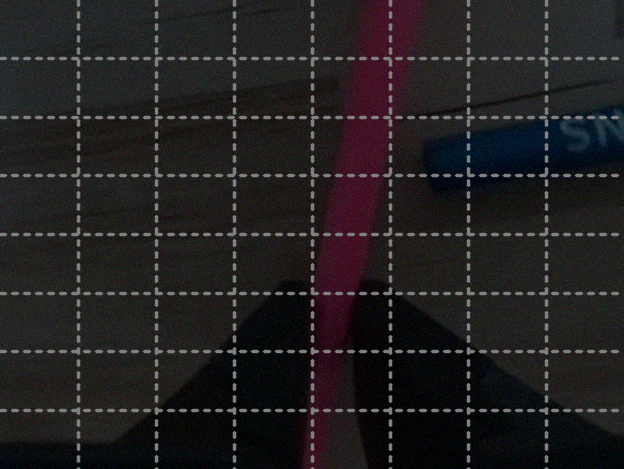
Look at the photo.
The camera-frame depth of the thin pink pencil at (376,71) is 9 centimetres.
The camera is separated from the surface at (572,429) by 6 centimetres.
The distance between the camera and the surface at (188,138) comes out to 9 centimetres.
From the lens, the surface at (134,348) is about 11 centimetres away.
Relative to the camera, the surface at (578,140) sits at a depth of 9 centimetres.
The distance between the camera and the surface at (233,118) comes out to 9 centimetres.
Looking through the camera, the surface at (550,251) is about 10 centimetres away.
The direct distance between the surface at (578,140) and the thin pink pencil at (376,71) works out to 3 centimetres.
